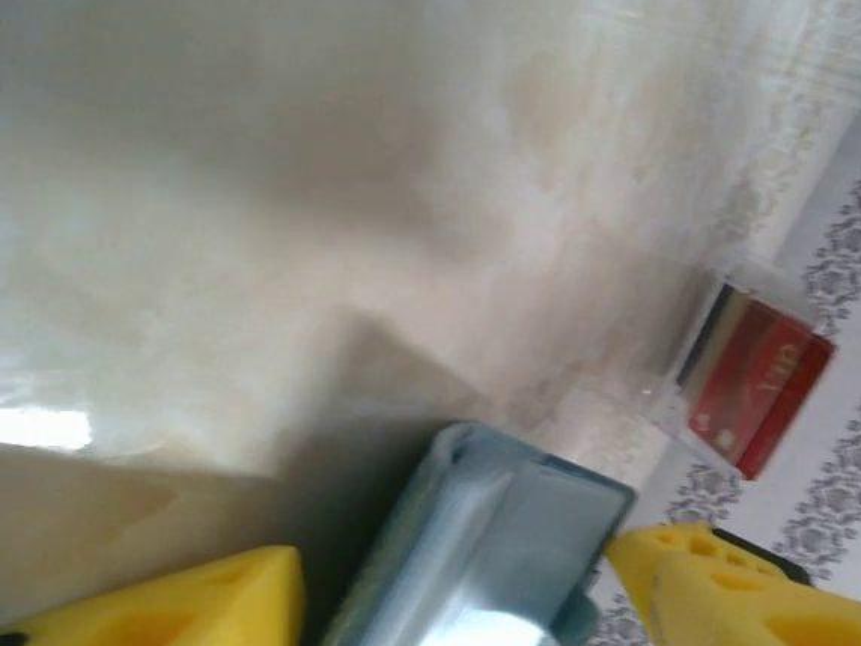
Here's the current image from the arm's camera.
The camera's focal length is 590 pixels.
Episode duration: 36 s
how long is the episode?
36 s
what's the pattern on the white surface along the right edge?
It has a repeating grey, ornate floral-style motif.
To grasp the red credit card at (760, 387), what opening width is needed (cm)?
Just about 7.3 centimeters.
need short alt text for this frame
Yellow gripper fingers near a shiny grey-blue object and red cards
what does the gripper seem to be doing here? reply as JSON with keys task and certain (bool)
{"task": "reaching toward or around a shiny grey-blue object", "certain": false}
